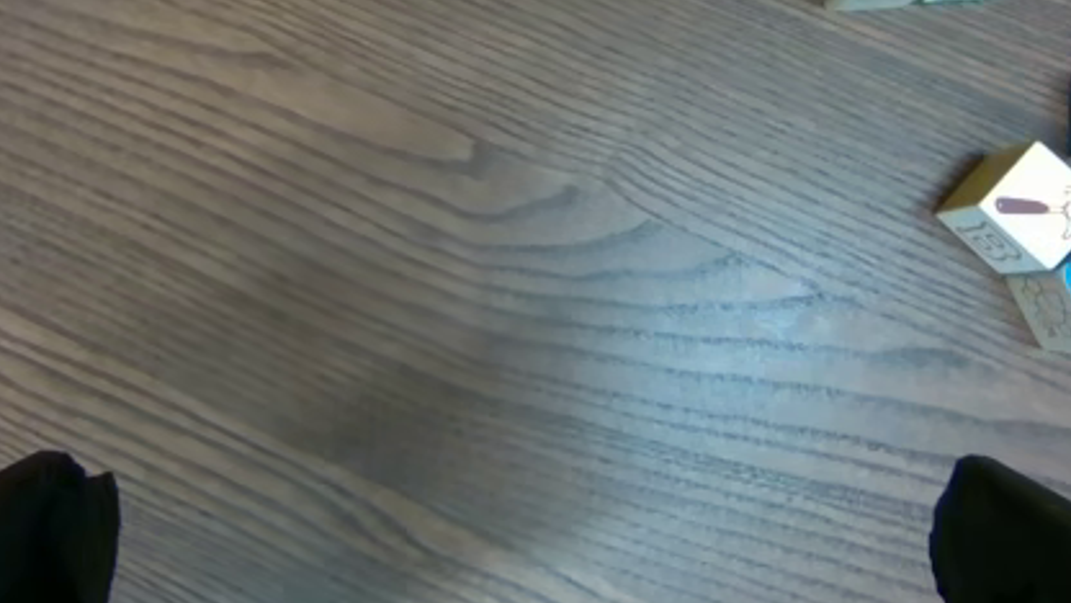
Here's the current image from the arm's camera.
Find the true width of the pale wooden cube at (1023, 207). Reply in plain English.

The pale wooden cube at (1023, 207) has a width of 1.5 inches.

